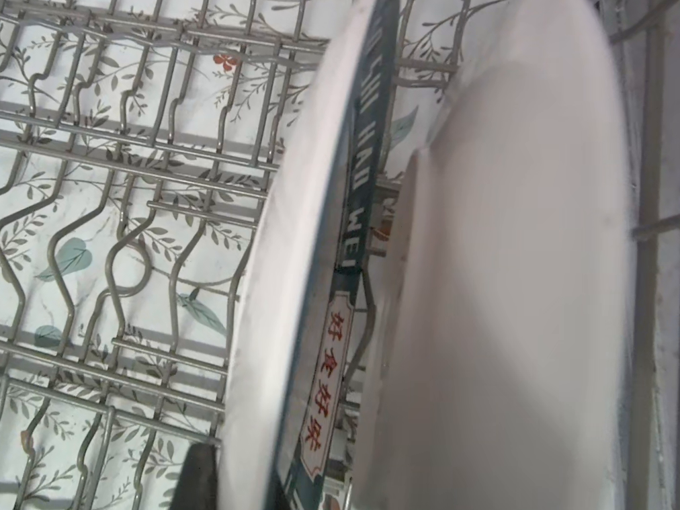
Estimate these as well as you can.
**Question:** Estimate the distance that separates the spot at [195, 378] and the spot at [58, 66]. Measure in inches. Number only.
**Answer:** 7

**Question:** What's the length of the vector from the spot at [117, 369] to the spot at [98, 195], in inches? Number only.
**Answer:** 3

**Question:** From the camera's point of view, which is nearer: the spot at [42, 393] or the spot at [132, 47]?
**Answer:** spot at [42, 393]

**Question:** Determine the distance from the spot at [132, 47] to the spot at [572, 27]. Measure in inches. Number only.
**Answer:** 9

**Question:** I need to know which is nearer the camera, the spot at [572, 27] or the spot at [195, 378].
**Answer:** spot at [572, 27]

**Question:** Let me know the depth of the spot at [117, 369]. Measure in inches. Number only.
**Answer:** 8

**Question:** Depth of the spot at [98, 195] from the viewer, in inches? Number only.
**Answer:** 9

